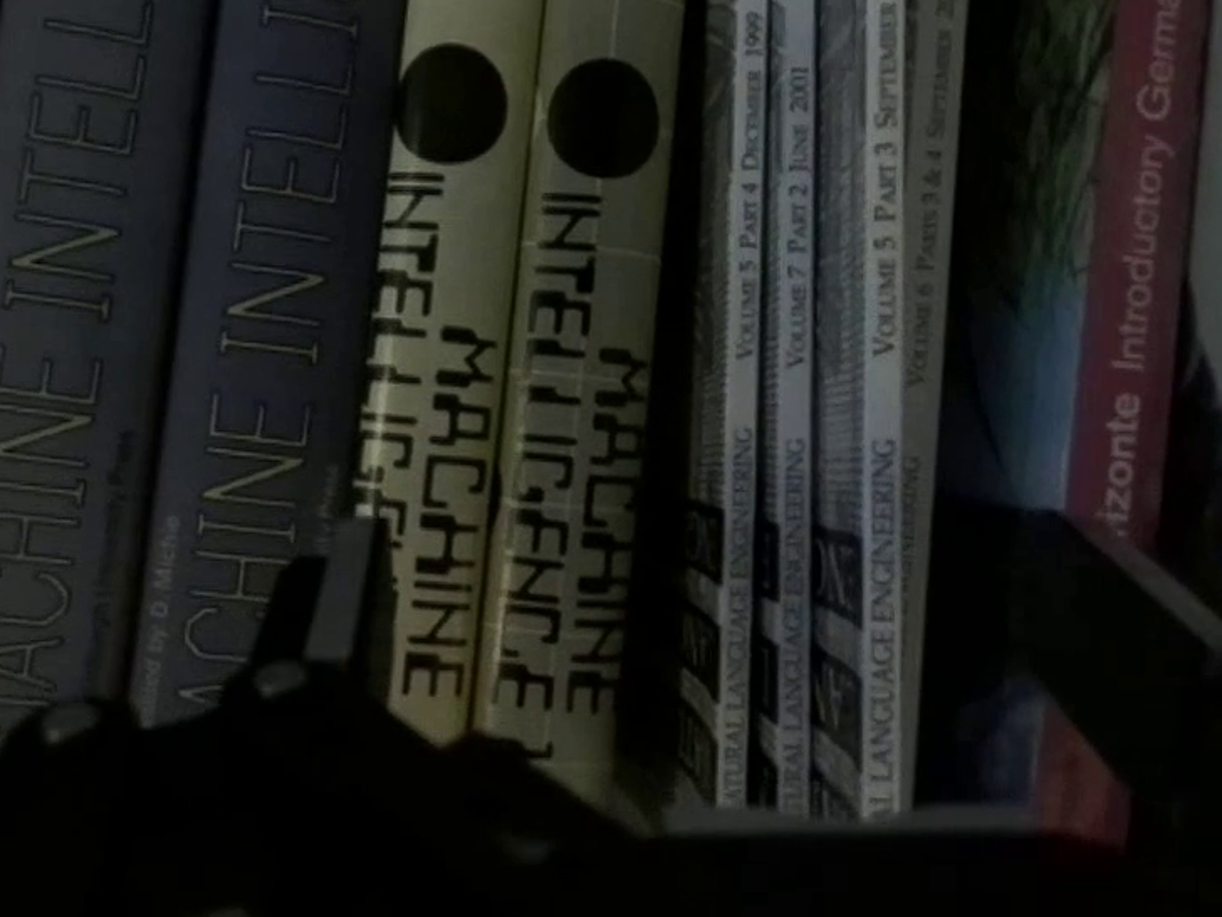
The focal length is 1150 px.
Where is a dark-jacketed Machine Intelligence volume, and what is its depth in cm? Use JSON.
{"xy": [292, 239], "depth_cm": 22.4}
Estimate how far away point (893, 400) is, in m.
0.19
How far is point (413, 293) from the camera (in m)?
0.23
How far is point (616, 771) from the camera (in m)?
0.24
